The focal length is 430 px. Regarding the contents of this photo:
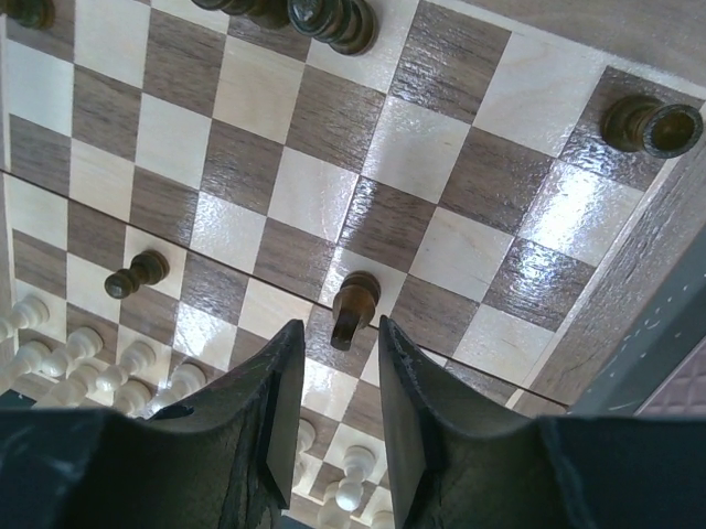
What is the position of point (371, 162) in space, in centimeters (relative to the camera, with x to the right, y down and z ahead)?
(0.7, -3.9, 15.8)

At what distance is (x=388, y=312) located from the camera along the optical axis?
18.0 cm

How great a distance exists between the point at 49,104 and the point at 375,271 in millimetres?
153

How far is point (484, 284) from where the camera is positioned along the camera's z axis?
0.166 meters

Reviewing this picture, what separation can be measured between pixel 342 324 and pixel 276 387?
5.8 centimetres

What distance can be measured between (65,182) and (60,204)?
0.040 ft

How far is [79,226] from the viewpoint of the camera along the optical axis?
19.9cm

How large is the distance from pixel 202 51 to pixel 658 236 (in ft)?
0.569

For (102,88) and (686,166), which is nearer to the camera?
(686,166)

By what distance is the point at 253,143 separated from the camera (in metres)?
0.165

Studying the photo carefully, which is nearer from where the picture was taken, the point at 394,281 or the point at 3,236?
the point at 394,281

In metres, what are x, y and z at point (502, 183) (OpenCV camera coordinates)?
(0.052, -0.030, 0.151)

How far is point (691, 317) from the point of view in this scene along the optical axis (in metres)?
0.178

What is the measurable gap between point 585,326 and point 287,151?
0.431 ft

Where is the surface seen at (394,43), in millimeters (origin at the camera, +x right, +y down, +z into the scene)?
(14, -74, 142)

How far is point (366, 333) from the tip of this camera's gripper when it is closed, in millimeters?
39

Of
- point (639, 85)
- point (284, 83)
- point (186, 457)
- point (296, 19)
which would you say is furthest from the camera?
point (284, 83)

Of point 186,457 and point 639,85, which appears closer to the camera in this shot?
point 186,457

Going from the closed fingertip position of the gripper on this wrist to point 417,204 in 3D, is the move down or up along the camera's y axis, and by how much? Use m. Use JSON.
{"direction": "up", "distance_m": 0.044}

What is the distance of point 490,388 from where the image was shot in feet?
0.601

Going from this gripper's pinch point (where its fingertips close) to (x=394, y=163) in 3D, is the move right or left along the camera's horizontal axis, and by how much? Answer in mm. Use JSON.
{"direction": "right", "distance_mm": 19}

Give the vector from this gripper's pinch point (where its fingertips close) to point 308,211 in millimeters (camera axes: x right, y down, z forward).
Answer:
(-14, -43, 22)

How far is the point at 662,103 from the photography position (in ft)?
0.430

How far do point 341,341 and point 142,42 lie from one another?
0.133 m

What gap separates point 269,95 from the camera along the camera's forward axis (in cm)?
15.7

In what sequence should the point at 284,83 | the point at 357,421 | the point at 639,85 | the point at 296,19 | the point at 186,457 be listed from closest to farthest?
the point at 186,457 → the point at 296,19 → the point at 639,85 → the point at 284,83 → the point at 357,421

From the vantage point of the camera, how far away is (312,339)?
19.4 cm
